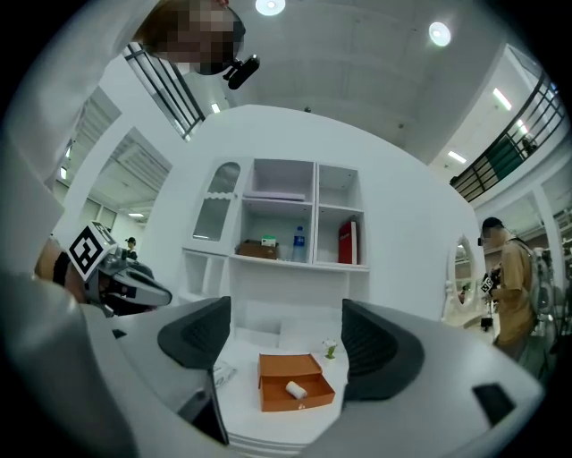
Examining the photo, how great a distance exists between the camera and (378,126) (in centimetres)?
333.4

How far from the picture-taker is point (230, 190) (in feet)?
2.416

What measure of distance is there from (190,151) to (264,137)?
107.5 cm

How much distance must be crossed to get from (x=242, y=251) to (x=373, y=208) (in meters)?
0.969

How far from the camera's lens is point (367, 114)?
3.108 m

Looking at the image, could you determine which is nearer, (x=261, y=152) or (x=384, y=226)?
(x=384, y=226)

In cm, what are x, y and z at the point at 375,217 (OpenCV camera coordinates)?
(66.1, -8.8, 90.2)

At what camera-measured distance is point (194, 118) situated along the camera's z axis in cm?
182.9

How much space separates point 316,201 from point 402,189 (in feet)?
3.166

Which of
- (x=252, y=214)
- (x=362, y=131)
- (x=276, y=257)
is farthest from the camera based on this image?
(x=362, y=131)

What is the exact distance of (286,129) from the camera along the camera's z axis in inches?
54.88

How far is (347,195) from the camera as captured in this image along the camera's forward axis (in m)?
0.952

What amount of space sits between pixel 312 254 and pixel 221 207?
0.550 m

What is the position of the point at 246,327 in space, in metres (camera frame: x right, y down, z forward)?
(-0.276, 0.657, 0.762)

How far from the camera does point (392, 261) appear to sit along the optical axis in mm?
781

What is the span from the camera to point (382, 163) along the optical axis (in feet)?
3.649

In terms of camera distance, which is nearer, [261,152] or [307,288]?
[307,288]

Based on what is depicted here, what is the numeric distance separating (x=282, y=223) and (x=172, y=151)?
201.6 centimetres

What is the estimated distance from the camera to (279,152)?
1.223m

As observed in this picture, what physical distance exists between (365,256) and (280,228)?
561mm

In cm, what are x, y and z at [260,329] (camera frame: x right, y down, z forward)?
(-17.7, 65.7, 75.6)

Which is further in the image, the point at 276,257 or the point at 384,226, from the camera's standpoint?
the point at 384,226

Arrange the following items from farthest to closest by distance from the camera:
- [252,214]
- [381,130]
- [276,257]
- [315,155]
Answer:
[381,130] → [315,155] → [252,214] → [276,257]
